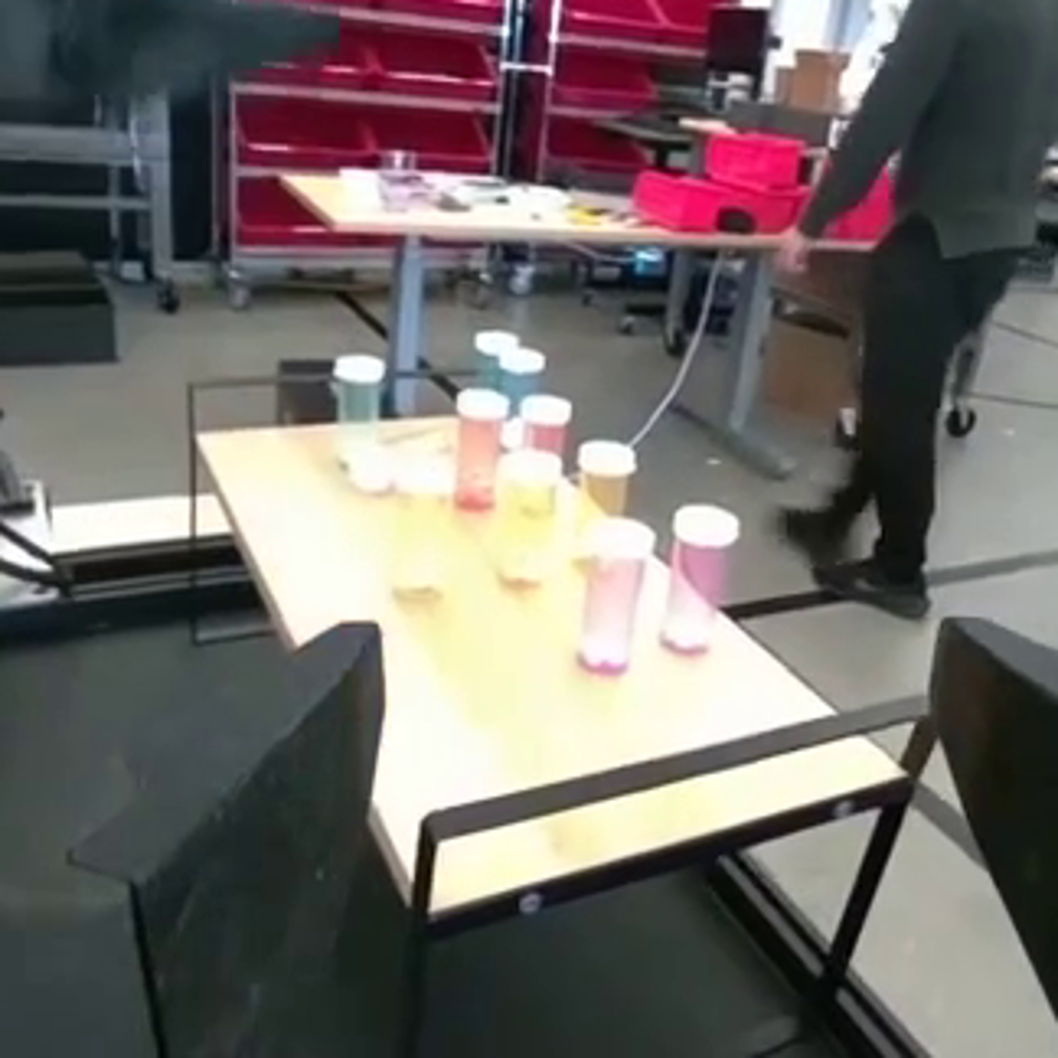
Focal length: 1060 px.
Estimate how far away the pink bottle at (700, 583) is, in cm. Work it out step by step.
Actual span ≈ 6.5 cm
Edge pixels: (693, 649), (709, 507)
Apparent span = √((709 - 693)² + (649 - 507)²) = 143 px
Distance = focal length · actual span / apparent span = 1060 · 6.5 / 143 = 48.2 cm
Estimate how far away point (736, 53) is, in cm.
469.6
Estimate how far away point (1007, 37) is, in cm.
195.6
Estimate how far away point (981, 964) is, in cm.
160.5
